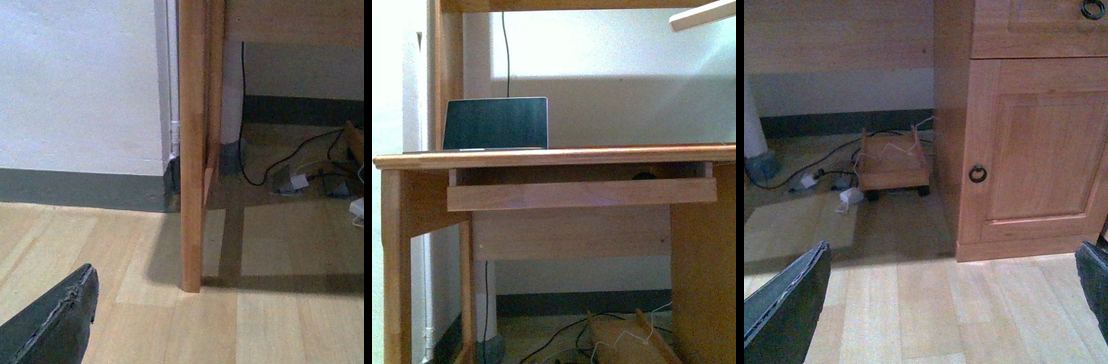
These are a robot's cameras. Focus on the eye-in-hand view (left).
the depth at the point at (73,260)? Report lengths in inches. Around 34.8 in.
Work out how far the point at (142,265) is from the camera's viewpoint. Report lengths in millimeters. 859 mm, roughly.
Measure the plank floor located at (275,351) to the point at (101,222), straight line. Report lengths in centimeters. I'd say 55.0 cm.
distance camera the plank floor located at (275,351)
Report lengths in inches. The plank floor located at (275,351) sits about 25.3 in away.
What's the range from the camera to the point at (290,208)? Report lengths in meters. That's 1.033 m.
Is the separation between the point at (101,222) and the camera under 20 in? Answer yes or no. no
